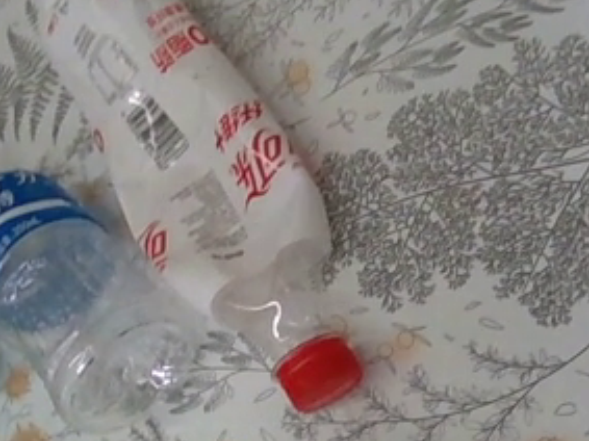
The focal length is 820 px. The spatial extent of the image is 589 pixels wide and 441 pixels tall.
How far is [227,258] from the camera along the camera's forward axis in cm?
32.2

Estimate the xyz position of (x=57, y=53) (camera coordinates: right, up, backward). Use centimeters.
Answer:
(-11.1, 7.8, -38.0)

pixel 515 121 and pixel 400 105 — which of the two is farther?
pixel 400 105

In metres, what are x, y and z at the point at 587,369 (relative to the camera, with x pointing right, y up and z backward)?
(0.097, -0.050, -0.269)

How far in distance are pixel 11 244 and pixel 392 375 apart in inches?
6.57

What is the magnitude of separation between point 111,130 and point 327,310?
13.1 centimetres

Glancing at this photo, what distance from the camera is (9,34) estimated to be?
47.9 cm

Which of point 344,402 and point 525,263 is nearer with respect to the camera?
point 525,263

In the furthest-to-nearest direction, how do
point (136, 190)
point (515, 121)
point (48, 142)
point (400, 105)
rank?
point (48, 142) > point (136, 190) > point (400, 105) > point (515, 121)

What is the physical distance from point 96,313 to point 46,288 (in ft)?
0.076

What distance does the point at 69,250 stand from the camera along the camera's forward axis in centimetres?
34.5

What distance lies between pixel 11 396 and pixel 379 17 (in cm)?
25.6

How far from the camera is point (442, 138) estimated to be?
1.044 ft

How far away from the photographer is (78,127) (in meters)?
0.429

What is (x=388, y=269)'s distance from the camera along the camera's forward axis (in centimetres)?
31.6

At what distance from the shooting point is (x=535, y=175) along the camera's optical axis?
0.968ft

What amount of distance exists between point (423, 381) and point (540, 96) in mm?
113

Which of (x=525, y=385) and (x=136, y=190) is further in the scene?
(x=136, y=190)

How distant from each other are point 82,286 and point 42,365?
3.7 cm

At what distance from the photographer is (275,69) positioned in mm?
369

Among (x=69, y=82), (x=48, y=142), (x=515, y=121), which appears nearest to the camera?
(x=515, y=121)

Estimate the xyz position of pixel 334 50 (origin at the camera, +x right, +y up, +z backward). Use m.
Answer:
(0.017, 0.073, -0.355)

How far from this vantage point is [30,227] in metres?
0.343
